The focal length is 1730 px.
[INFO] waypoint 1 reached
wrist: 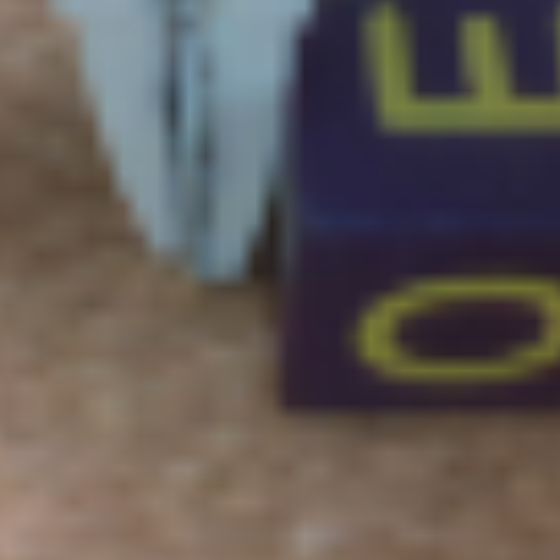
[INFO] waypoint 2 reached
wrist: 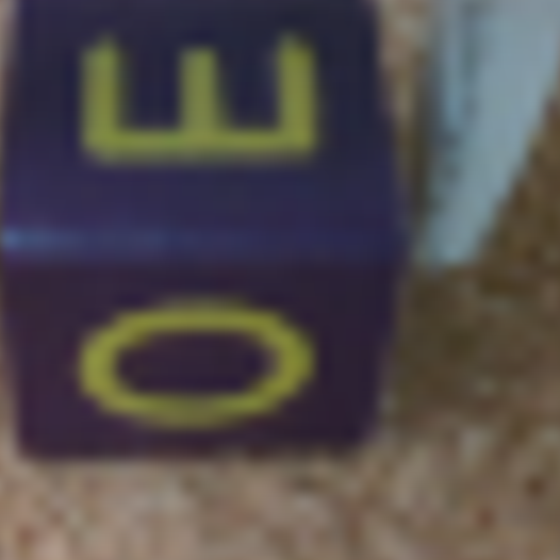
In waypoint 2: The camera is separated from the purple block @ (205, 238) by 14.8 centimeters.
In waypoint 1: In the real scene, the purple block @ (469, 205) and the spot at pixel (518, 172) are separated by 0.5 centimeters, point to point.
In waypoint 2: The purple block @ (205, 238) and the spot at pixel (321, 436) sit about 3.1 centimeters from each other.
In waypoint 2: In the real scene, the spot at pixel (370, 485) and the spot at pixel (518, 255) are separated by 3.4 centimeters, point to point.
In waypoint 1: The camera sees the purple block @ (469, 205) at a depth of 15.8 centimeters.
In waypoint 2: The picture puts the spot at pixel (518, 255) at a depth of 18.9 centimeters.
